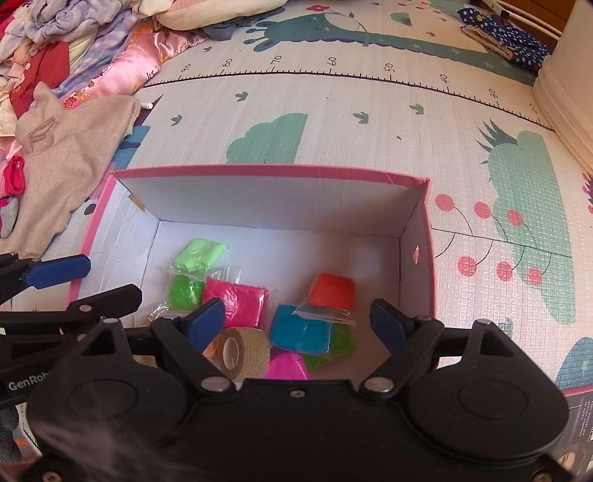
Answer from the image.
Q: farther from camera: the red bag at (331, 291) than the tape roll at (245, 352)?
A: Yes.
Q: Give me the range from the camera to the blue bag at (299, 329). (Unit: cm) Roughly is fine. Answer in a sentence.
A: The estimated depth of the blue bag at (299, 329) from the camera is 22 centimeters.
Q: Which object has the greater depth, pixel (375, 144) or pixel (341, 14)? Answer in a sentence.
A: Between pixel (375, 144) and pixel (341, 14), the greater distance from the camera belongs to pixel (341, 14).
Q: How far apart, point to point, are the blue bag at (299, 329) and the tape roll at (245, 352) in cm? Roughly is fine. Answer in a sentence.
A: The real-world distance between the blue bag at (299, 329) and the tape roll at (245, 352) is approximately 5 centimeters.
Q: Which is nearer to us in this shot, pixel (398, 366) or pixel (93, 307)? Answer in a sentence.
A: Of pixel (398, 366) and pixel (93, 307), the lower depth value goes to pixel (398, 366).
